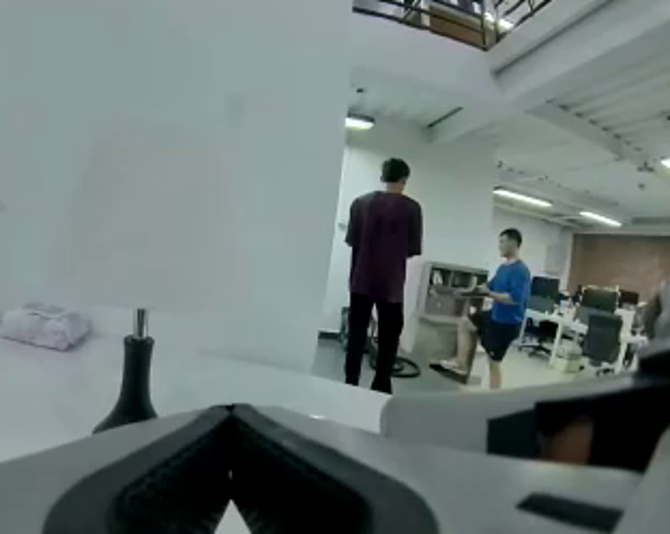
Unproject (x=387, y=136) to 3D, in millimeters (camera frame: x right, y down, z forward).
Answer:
(642, -1453, 3648)

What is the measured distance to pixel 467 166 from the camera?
157.99 inches

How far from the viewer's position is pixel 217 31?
590 millimetres

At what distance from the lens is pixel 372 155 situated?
3610 millimetres

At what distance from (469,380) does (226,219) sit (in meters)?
3.902

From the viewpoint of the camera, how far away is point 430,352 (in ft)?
12.640

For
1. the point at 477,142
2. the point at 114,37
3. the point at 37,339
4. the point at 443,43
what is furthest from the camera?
the point at 477,142

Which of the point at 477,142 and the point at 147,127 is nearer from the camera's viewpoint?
the point at 147,127

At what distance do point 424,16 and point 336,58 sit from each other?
8.879 ft

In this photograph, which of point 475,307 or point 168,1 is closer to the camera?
point 168,1

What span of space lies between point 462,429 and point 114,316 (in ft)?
2.259

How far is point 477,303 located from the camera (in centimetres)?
409.9

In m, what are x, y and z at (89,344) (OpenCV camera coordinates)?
(-0.480, 0.169, 0.519)

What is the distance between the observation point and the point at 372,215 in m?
2.333

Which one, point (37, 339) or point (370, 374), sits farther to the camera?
point (370, 374)

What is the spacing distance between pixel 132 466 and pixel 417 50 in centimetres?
299.7

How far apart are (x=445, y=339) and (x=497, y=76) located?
8.986 feet

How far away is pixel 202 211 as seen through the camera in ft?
0.910

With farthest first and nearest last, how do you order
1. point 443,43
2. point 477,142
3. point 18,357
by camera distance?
point 477,142
point 443,43
point 18,357

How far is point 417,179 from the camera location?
3794 mm

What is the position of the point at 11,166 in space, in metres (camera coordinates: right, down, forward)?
(-0.697, -0.229, 0.461)

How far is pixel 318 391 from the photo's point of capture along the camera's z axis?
0.613 metres

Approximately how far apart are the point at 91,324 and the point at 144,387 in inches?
15.12
